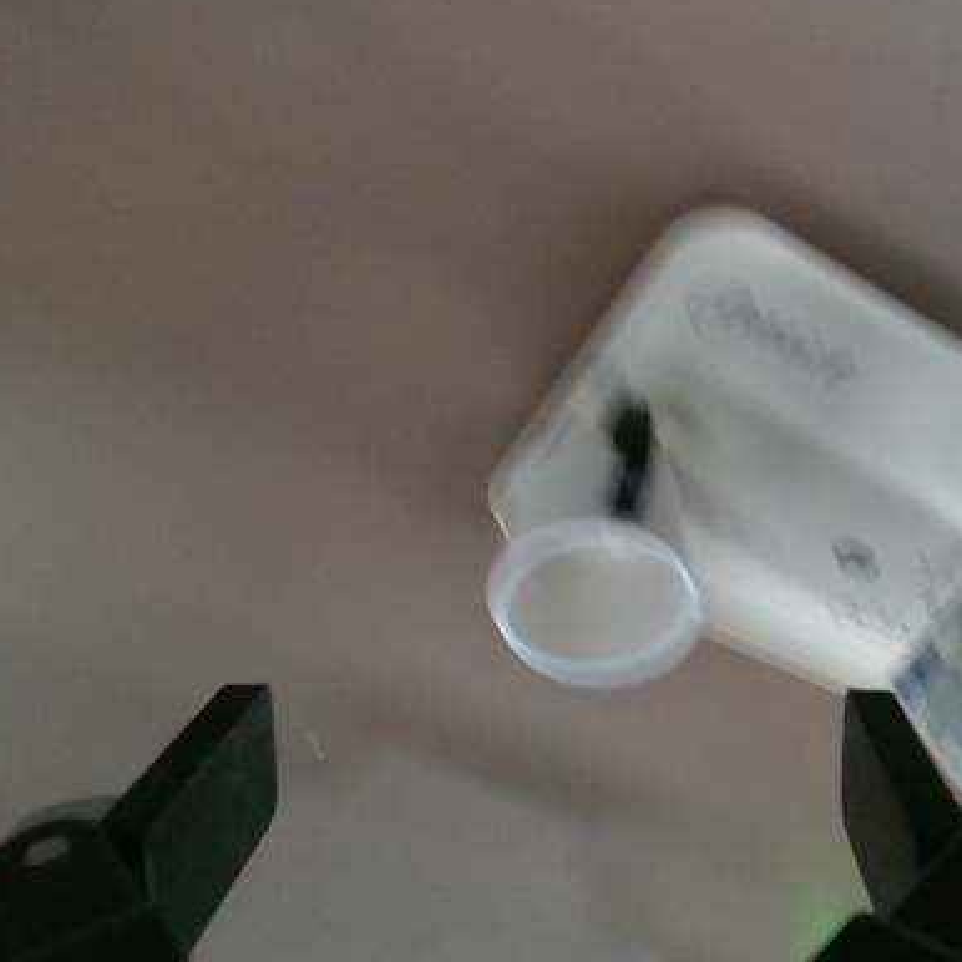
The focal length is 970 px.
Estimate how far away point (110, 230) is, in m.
0.433
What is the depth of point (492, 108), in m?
0.410
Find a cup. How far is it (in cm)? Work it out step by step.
Position in the image: (594, 604)
Edges: (561, 450), (613, 686)
Size in pixels = √((613 - 561)² + (686 - 450)²) = 242 px
Physical size ≈ 11.8 cm
Depth = focal length · physical size / size in pixels = 970 · 11.8 / 242 = 47.3 cm
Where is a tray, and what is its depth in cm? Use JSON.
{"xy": [913, 442], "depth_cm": 50.2}
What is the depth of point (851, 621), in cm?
57.0
